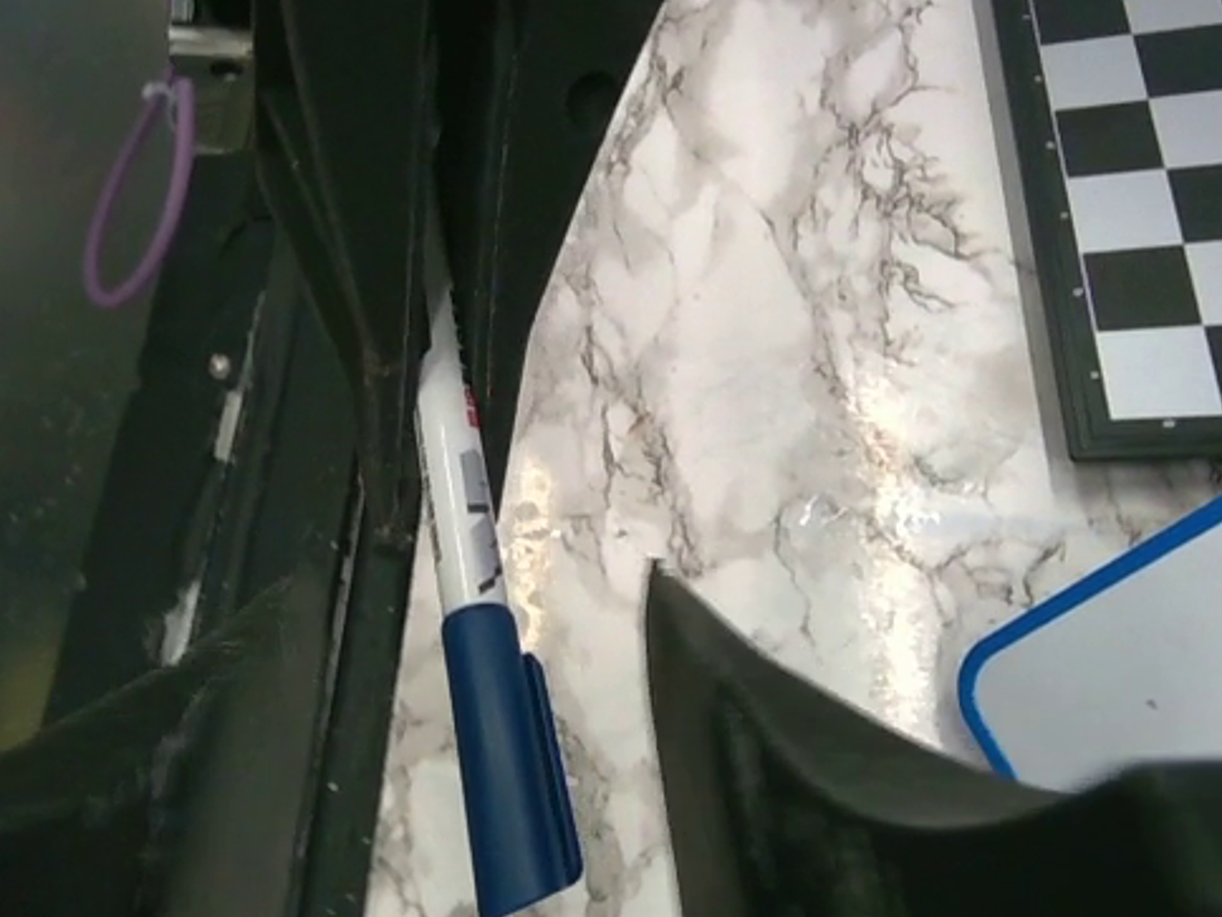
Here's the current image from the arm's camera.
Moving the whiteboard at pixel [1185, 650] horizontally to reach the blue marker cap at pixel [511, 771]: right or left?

left

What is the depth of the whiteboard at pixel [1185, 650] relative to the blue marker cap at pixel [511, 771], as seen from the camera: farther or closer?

farther

